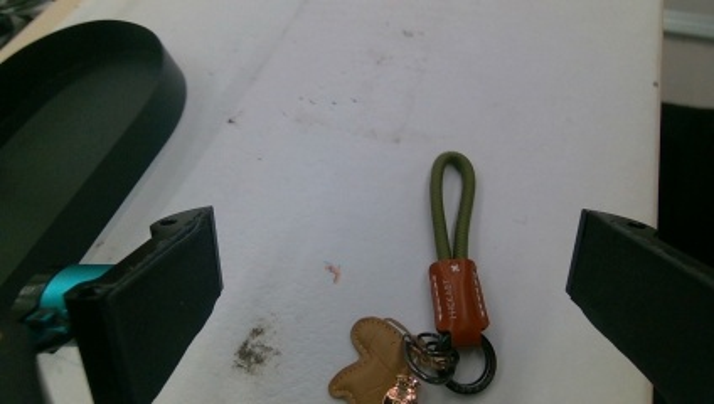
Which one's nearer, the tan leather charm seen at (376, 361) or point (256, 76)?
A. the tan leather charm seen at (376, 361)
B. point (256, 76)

A

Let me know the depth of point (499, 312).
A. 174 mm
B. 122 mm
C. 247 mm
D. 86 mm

A

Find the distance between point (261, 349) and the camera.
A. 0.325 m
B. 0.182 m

B

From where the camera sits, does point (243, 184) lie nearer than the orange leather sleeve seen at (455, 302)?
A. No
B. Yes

A

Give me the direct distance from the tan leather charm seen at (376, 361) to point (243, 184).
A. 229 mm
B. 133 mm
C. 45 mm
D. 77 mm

B

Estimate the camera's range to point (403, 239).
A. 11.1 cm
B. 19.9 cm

B

